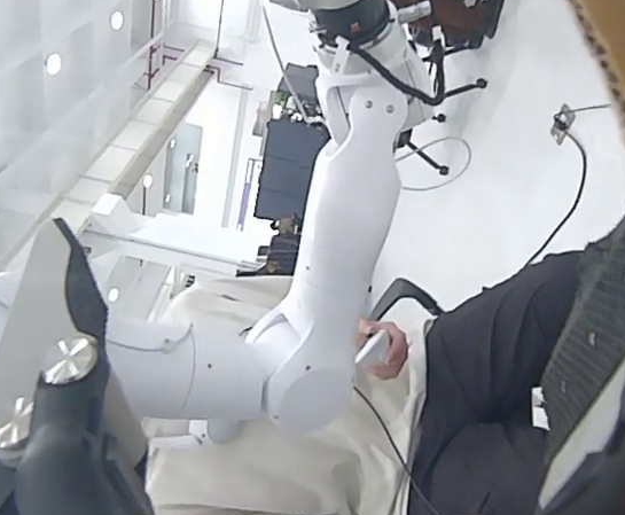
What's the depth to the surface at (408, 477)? Close to 36.2 inches.
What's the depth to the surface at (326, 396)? Close to 23.6 inches.
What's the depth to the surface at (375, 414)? Close to 40.9 inches.
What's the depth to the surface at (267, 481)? Close to 39.0 inches.
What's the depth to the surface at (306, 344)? Close to 22.9 inches.
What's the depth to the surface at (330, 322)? Close to 22.7 inches.
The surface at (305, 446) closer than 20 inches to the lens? No
